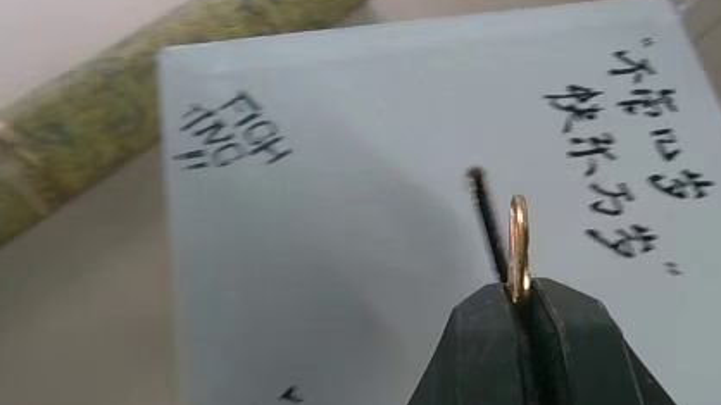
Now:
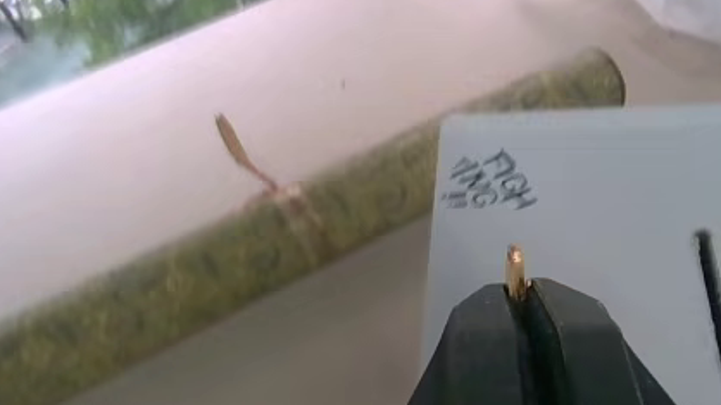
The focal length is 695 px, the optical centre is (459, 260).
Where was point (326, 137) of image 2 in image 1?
[27, 44]
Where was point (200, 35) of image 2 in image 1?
out of view
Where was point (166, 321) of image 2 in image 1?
out of view
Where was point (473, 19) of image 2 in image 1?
out of view
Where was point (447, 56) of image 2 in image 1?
out of view
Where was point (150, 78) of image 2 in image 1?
out of view
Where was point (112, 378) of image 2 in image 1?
out of view
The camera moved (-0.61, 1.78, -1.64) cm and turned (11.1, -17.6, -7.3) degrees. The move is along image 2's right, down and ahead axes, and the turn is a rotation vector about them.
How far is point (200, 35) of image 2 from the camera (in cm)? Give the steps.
In image 1: out of view, so can't triangulate
Depth: about 41.2 cm
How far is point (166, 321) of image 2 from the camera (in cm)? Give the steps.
In image 1: out of view, so can't triangulate
Depth: about 27.5 cm
